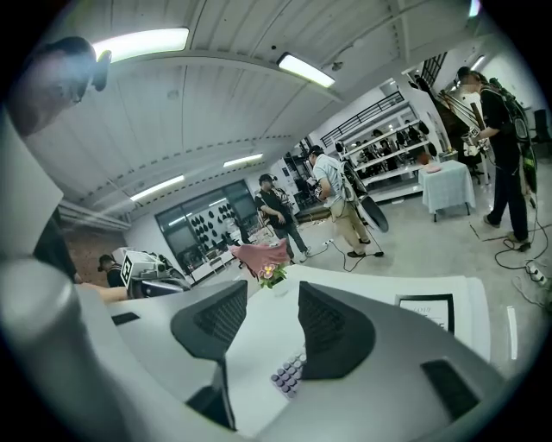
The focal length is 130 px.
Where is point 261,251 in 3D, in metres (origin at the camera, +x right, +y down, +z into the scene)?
(-0.192, 0.443, 1.705)

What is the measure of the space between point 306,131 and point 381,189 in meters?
2.838

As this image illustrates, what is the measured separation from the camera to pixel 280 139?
12.819ft

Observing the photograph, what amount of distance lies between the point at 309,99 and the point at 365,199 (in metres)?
2.743

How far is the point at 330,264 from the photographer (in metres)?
1.764

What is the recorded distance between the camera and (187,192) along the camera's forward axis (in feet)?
12.678

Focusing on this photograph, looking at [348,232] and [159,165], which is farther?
[159,165]

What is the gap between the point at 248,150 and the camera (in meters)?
3.598

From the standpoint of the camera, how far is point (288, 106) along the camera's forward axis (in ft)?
7.781

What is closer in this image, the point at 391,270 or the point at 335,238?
the point at 391,270

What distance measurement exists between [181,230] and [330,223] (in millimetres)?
4636

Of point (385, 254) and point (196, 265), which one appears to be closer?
point (385, 254)

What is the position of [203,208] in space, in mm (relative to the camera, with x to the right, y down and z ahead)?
(-2576, -363, 4291)

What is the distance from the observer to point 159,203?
3.338 m

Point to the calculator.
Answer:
[290,375]

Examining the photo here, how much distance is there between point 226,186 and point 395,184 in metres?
5.590

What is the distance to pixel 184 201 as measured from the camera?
385.0 cm

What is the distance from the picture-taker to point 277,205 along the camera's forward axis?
2.146 metres
